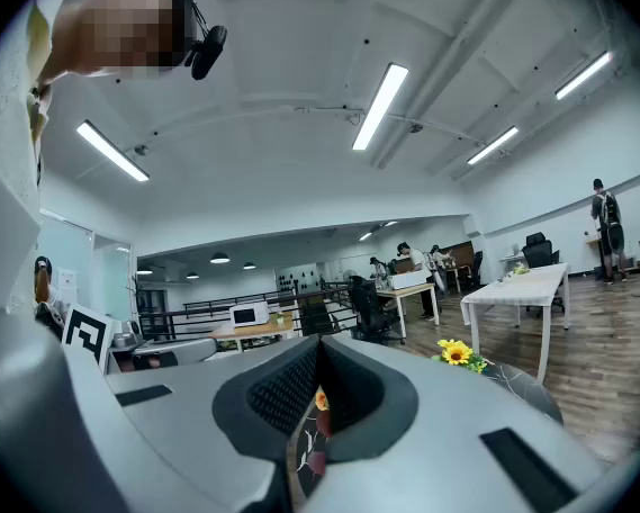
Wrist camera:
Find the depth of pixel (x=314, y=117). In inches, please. 90 in
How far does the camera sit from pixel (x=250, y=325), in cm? 193 cm
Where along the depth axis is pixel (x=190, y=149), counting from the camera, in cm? 227 cm
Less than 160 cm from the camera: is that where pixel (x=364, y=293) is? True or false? False
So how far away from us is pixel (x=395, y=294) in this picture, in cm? 263 cm
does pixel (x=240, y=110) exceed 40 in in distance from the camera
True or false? True
